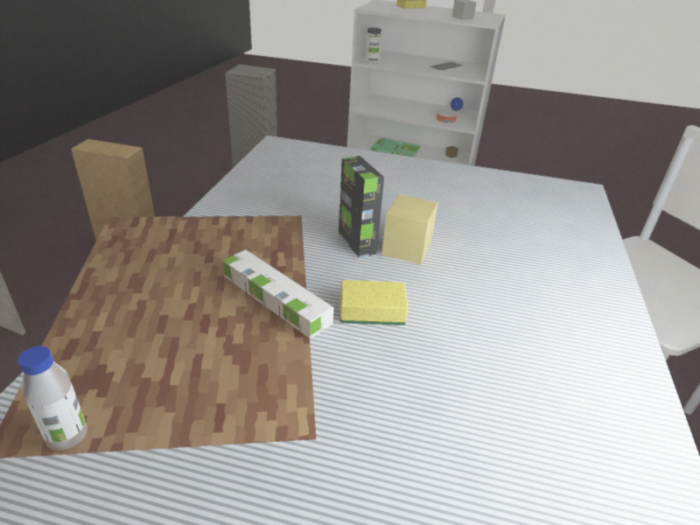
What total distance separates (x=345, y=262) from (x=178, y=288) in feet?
0.959

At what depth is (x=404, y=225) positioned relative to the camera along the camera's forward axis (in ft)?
3.014

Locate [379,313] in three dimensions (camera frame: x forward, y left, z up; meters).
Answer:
(0.798, -0.045, -0.079)

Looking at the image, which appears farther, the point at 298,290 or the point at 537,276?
the point at 537,276

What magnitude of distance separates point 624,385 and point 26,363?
753mm

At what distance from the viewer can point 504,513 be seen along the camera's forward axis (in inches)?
22.50

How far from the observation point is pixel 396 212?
3.030 feet

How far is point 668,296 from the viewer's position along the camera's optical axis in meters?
1.498

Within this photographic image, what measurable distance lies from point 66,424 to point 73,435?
21 mm

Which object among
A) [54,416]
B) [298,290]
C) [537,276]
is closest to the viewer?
[54,416]

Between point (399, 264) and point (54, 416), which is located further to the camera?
point (399, 264)

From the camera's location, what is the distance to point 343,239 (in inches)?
39.65

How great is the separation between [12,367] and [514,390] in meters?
1.712

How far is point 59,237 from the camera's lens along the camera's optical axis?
2388 millimetres

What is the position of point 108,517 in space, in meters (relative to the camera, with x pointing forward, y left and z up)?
(0.544, 0.253, -0.267)

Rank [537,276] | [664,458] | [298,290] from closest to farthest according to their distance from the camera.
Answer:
[664,458], [298,290], [537,276]

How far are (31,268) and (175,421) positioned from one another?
1.920 m

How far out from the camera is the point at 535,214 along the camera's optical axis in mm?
1131

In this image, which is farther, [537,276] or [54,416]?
[537,276]

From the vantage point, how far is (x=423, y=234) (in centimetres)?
91.5

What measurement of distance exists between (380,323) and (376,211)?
0.697 feet

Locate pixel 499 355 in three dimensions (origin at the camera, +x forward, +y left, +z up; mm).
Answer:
(771, -221, -138)

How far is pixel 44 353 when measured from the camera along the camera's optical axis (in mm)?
551
